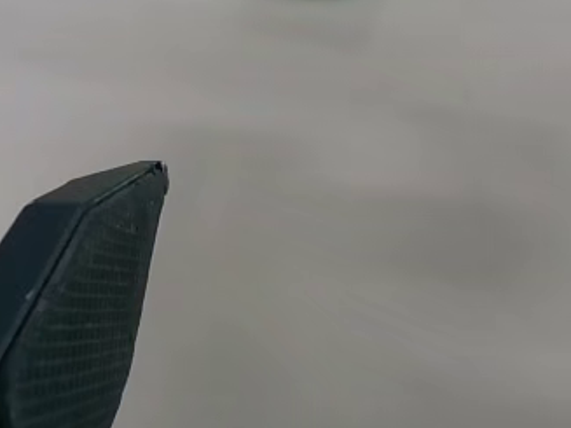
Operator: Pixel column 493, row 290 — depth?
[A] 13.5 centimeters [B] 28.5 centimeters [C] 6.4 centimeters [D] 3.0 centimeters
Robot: A
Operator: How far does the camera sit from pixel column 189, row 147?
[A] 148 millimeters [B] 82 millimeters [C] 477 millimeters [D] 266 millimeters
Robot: A
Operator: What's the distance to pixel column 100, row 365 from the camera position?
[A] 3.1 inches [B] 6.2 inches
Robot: A
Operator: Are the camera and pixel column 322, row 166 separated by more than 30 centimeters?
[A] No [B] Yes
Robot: A
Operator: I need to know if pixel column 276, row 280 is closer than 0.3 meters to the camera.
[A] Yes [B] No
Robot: A
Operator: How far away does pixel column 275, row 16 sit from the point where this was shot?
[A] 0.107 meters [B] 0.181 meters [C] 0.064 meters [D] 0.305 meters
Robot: B
